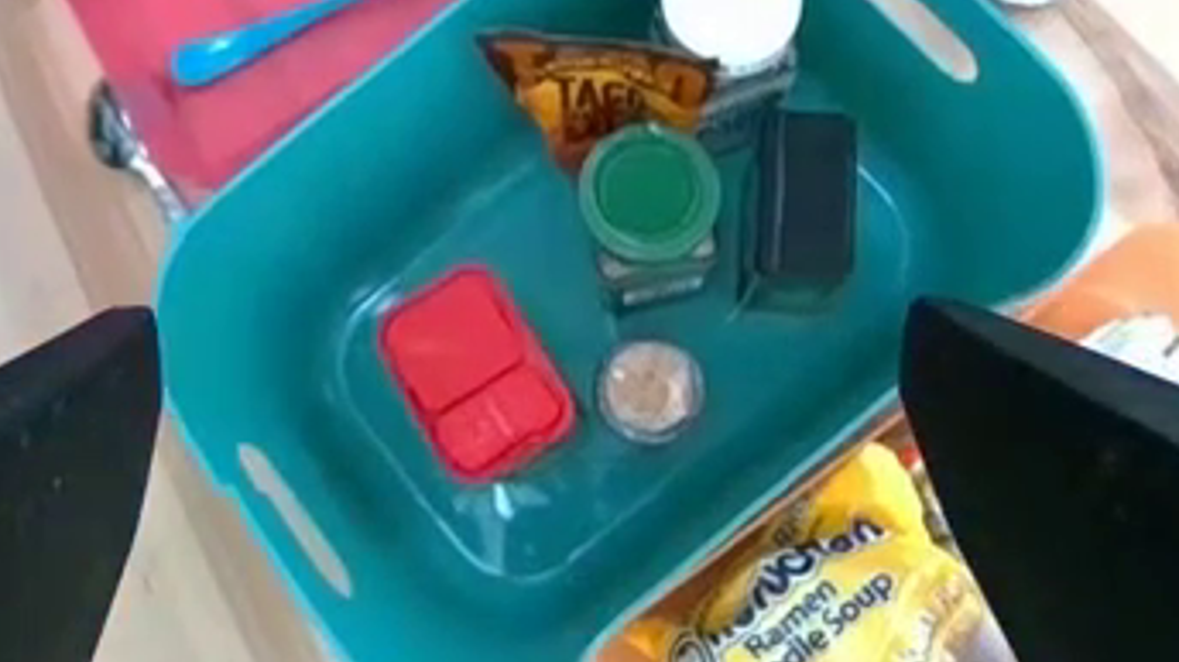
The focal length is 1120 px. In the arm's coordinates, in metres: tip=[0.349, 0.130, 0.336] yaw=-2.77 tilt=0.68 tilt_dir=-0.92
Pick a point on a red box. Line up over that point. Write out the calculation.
Red box: at (467, 365)
Spot straight below the gripper: (680, 473)
Gap right in the picture ≈ -0.065 m
Gap up in the picture ≈ 0.033 m
Picture right, in the arm's axes = (cos(yaw), sin(yaw)) = (cos(-2.77), sin(-2.77)) = (-0.932, -0.363)
Picture up, in the arm's axes = (-sin(yaw), cos(yaw)) = (0.363, -0.932)
Move = gap right * picture right + gap up * picture up = -0.065 * (-0.932, -0.363) + 0.033 * (0.363, -0.932) = (0.073, -0.007) m
Goal = tip + move = (0.349, 0.130) + (0.073, -0.007) = (0.422, 0.123) m
Length of the move = sqrt(0.073^2 + (-0.007)^2) = 0.073 m
Lined up to begin with (within 0.02 m)? 0.073 >= 0.02, so no
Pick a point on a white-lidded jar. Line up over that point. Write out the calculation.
White-lidded jar: at (731, 1)
Spot straight below the gripper: (680, 473)
Gap right in the picture ≈ 0.028 m
Gap up in the picture ≈ 0.146 m
Picture right, in the arm's axes = (cos(yaw), sin(yaw)) = (cos(-2.77), sin(-2.77)) = (-0.932, -0.363)
Picture up, in the arm's axes = (-sin(yaw), cos(yaw)) = (0.363, -0.932)
Move = gap right * picture right + gap up * picture up = 0.028 * (-0.932, -0.363) + 0.146 * (0.363, -0.932) = (0.027, -0.146) m
Goal = tip + move = (0.349, 0.130) + (0.027, -0.146) = (0.376, -0.016) m
Length of the move = sqrt(0.027^2 + (-0.146)^2) = 0.148 m
Lined up to begin with (within 0.02 m)? 0.148 >= 0.02, so no
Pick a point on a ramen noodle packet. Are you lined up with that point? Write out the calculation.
Ramen noodle packet: at (841, 636)
Spot straight below the gripper: (680, 473)
Gap right in the picture ≈ 0.051 m
Gap up in the picture ≈ -0.054 m
Picture right, in the arm's axes = (cos(yaw), sin(yaw)) = (cos(-2.77), sin(-2.77)) = (-0.932, -0.363)
Picture up, in the arm's axes = (-sin(yaw), cos(yaw)) = (0.363, -0.932)
Move = gap right * picture right + gap up * picture up = 0.051 * (-0.932, -0.363) + (-0.054) * (0.363, -0.932) = (-0.067, 0.032) m
Goal = tip + move = (0.349, 0.130) + (-0.067, 0.032) = (0.282, 0.162) m
Length of the move = sqrt((-0.067)^2 + 0.032^2) = 0.074 m
Lined up (within 0.02 m)? 0.074 >= 0.02, so no
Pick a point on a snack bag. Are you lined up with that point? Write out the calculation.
Snack bag: at (587, 84)
Spot straight below the gripper: (680, 473)
Gap right in the picture ≈ -0.021 m
Gap up in the picture ≈ 0.123 m
Picture right, in the arm's axes = (cos(yaw), sin(yaw)) = (cos(-2.77), sin(-2.77)) = (-0.932, -0.363)
Picture up, in the arm's axes = (-sin(yaw), cos(yaw)) = (0.363, -0.932)
Move = gap right * picture right + gap up * picture up = -0.021 * (-0.932, -0.363) + 0.123 * (0.363, -0.932) = (0.064, -0.107) m
Goal = tip + move = (0.349, 0.130) + (0.064, -0.107) = (0.413, 0.023) m
Length of the move = sqrt(0.064^2 + (-0.107)^2) = 0.125 m
Lined up (within 0.02 m)? 0.125 >= 0.02, so no
